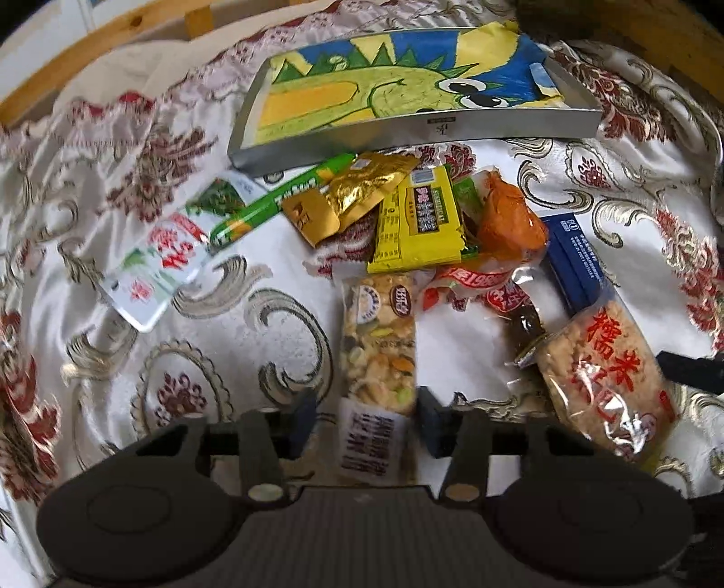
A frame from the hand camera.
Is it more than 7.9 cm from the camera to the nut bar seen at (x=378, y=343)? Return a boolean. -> True
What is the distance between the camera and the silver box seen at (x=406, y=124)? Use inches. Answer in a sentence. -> From the viewpoint of this photo, the silver box seen at (x=406, y=124) is 9.5 in away.
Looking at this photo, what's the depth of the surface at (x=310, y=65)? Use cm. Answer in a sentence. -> The depth of the surface at (x=310, y=65) is 36.5 cm.
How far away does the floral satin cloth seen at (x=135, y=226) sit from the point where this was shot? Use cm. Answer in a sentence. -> The estimated depth of the floral satin cloth seen at (x=135, y=226) from the camera is 24.7 cm.
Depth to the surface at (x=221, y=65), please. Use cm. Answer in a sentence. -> The surface at (x=221, y=65) sits 36.7 cm from the camera.
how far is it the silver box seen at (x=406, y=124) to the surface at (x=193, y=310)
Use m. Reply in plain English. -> Straight-line distance, the silver box seen at (x=406, y=124) to the surface at (x=193, y=310): 0.214 m.
